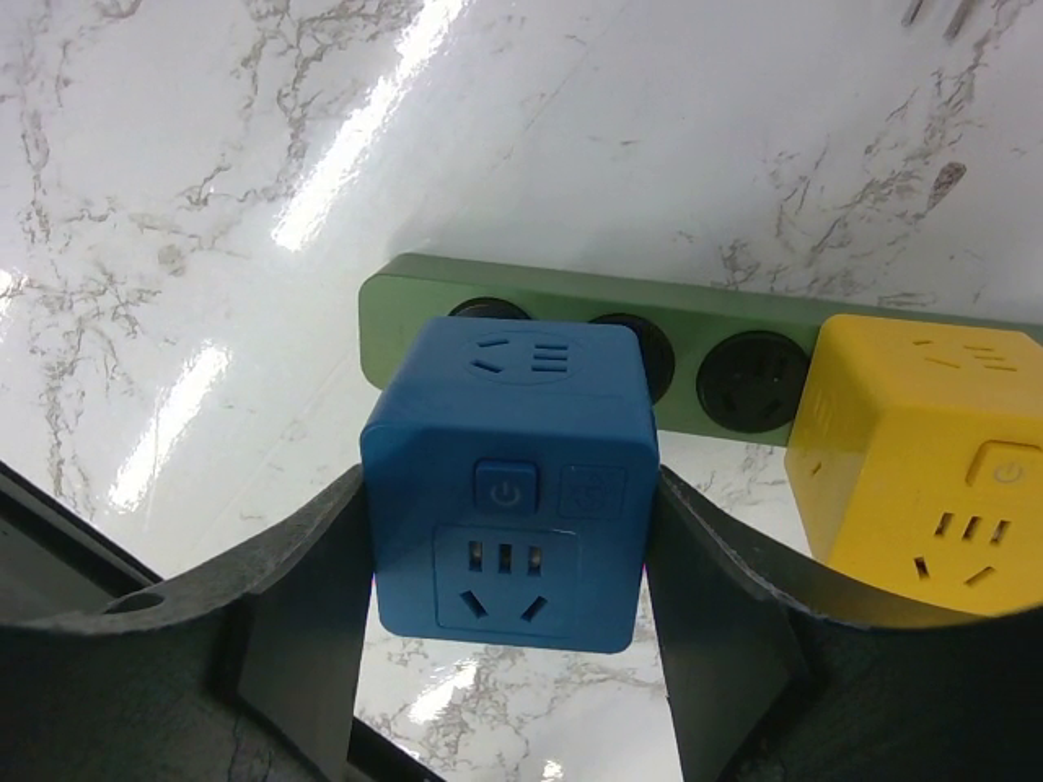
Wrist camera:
(1) If this photo were printed as a transparency, would the yellow adapter appear on the left or right when viewed face-down?
Solution: left
(2) If the image were rotated 90 degrees counterclockwise, would the yellow adapter be below or above the blue cube plug?
Solution: above
